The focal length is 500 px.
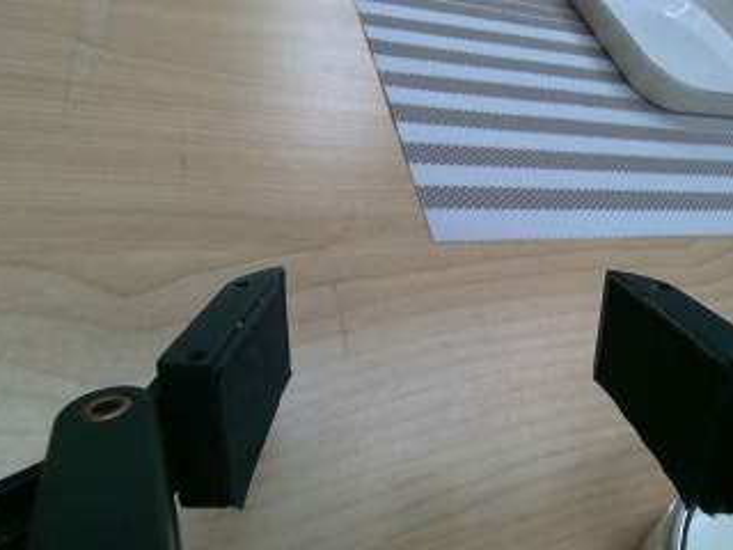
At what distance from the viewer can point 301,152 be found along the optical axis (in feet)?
0.593

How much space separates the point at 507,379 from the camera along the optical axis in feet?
0.489

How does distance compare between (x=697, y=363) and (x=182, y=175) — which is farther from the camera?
(x=182, y=175)

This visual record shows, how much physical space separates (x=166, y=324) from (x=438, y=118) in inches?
5.44

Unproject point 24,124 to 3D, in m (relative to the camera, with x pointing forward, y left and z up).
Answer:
(0.160, 0.105, 0.046)

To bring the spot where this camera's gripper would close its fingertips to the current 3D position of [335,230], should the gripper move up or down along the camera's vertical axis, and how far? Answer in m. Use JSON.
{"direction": "up", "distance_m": 0.022}

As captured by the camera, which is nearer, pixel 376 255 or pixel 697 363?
pixel 697 363

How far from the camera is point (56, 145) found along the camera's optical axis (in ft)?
0.520

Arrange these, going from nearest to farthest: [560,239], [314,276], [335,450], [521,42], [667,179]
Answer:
[335,450]
[314,276]
[560,239]
[667,179]
[521,42]

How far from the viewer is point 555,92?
245mm

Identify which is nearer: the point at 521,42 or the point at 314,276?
the point at 314,276

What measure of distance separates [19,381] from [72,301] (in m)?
0.023

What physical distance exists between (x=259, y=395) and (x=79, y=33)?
0.570 ft

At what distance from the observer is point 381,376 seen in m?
0.140

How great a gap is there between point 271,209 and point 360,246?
31 millimetres

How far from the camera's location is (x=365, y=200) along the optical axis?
175 millimetres

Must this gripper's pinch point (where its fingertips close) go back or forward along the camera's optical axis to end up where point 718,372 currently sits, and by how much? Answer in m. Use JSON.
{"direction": "back", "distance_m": 0.048}

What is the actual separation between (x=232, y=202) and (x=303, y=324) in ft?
0.157

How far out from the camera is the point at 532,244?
183 millimetres

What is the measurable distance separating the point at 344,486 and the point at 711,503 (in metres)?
0.080

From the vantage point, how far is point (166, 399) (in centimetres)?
6.9

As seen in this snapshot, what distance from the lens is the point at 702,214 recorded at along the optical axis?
220mm

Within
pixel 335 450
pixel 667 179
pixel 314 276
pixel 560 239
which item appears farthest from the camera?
pixel 667 179

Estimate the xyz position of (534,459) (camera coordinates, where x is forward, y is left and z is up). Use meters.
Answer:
(0.137, -0.048, -0.052)

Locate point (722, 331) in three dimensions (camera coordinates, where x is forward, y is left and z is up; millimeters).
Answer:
(71, -54, -8)

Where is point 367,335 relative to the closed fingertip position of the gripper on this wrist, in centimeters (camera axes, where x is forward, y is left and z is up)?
(3.4, 1.7, -1.0)

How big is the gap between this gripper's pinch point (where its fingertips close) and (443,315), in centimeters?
4.5
